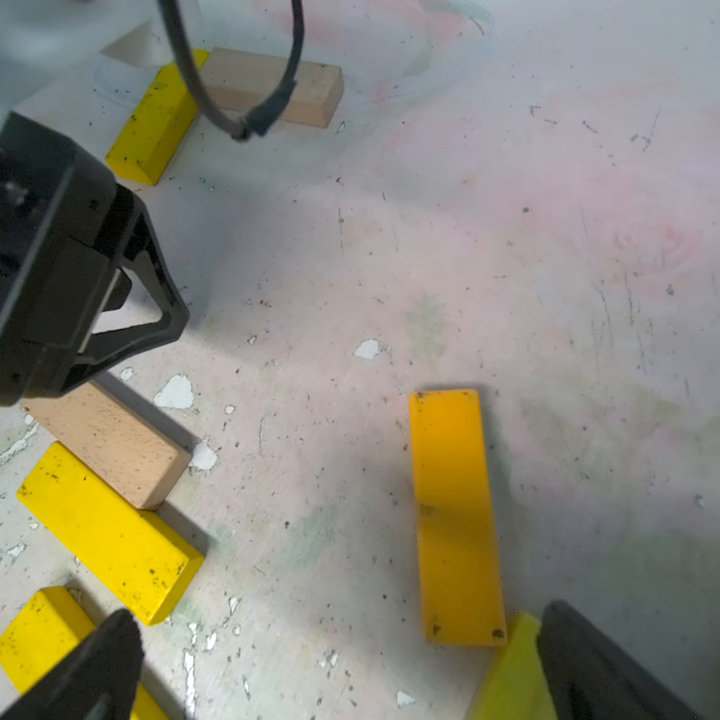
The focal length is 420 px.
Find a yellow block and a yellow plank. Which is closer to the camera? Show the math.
Yellow block: pixel (458, 534), depth ≈ 16.1 cm
Yellow plank: pixel (140, 153), depth ≈ 25.2 cm
Comparison: 16.1 < 25.2
Closer to the camera: yellow block
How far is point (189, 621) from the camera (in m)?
0.182
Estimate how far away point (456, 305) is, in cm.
20.6
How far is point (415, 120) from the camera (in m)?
0.246
